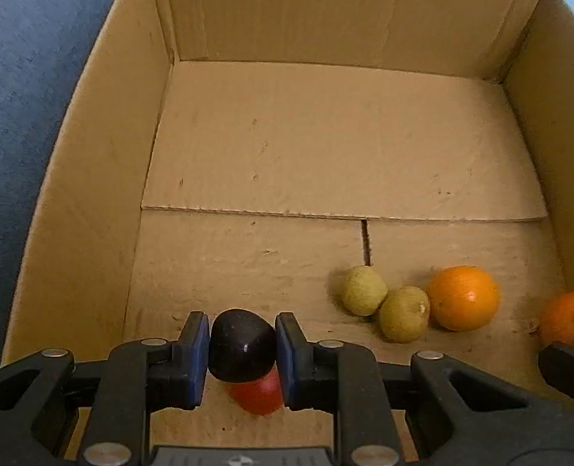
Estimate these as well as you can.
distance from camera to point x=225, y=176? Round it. approximately 28 cm
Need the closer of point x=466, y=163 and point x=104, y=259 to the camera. point x=104, y=259
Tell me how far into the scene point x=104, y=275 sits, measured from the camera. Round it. approximately 21 cm
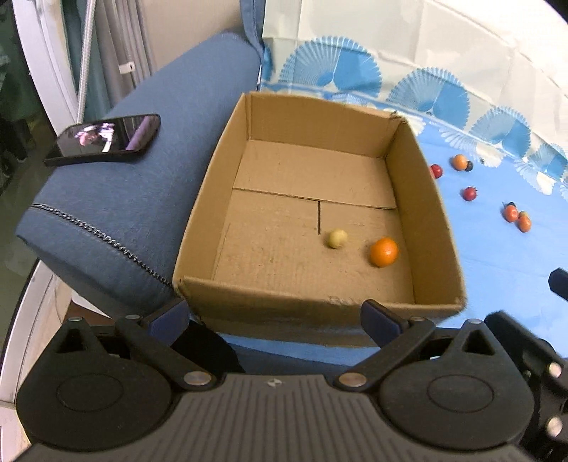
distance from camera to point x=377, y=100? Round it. approximately 62 cm
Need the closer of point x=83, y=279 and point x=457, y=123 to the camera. point x=83, y=279
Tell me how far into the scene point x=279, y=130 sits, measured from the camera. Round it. approximately 45 cm
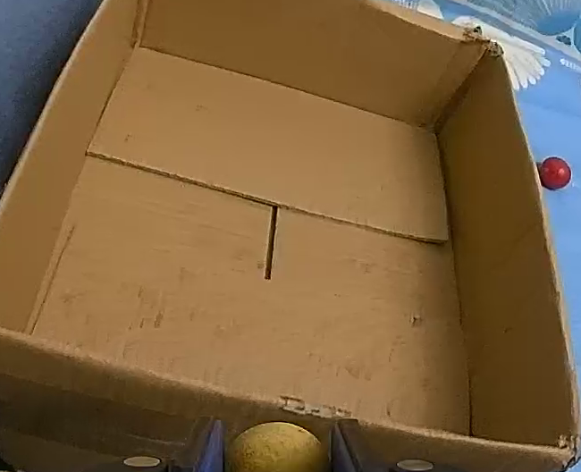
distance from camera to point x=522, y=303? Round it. approximately 37 cm
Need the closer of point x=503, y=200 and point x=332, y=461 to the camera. point x=332, y=461
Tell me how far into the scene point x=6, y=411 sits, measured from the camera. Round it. approximately 28 cm
